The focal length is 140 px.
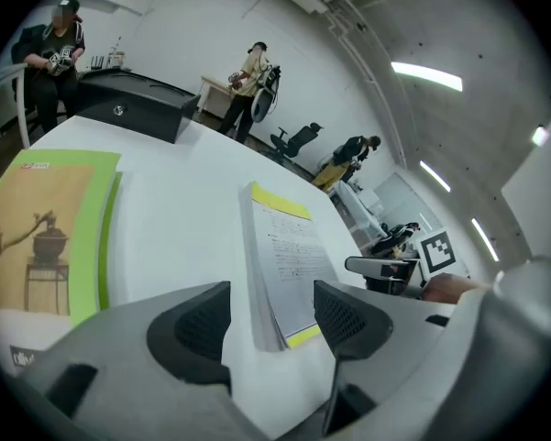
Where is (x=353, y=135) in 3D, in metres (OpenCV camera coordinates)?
(2.175, -2.352, 3.165)

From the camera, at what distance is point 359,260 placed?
0.214 metres

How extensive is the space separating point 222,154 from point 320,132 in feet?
12.101

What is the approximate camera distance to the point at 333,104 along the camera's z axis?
99.27 inches

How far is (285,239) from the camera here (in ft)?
0.802

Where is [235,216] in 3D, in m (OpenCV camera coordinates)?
(-0.062, -0.005, 0.208)

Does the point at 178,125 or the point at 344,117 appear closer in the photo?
the point at 178,125

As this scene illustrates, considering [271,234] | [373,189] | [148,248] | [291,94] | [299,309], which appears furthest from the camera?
[373,189]

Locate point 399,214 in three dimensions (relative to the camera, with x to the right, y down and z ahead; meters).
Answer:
(4.199, -0.177, 3.792)

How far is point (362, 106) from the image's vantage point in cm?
255.2

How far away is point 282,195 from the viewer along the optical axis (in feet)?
1.157

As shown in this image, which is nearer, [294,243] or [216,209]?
[216,209]

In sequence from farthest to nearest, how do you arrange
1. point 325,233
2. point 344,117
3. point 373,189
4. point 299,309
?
point 373,189
point 344,117
point 325,233
point 299,309

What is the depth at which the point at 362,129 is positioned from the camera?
9.999 ft

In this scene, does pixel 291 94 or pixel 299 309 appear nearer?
pixel 299 309

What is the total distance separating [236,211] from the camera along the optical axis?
0.218m

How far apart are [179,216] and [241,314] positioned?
134mm

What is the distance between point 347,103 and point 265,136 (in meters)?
2.220

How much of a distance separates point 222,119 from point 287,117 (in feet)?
4.751

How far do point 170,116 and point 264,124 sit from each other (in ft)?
10.687

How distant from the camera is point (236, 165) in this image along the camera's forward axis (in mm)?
300

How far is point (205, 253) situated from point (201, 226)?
3.7cm

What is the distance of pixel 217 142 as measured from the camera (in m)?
0.308
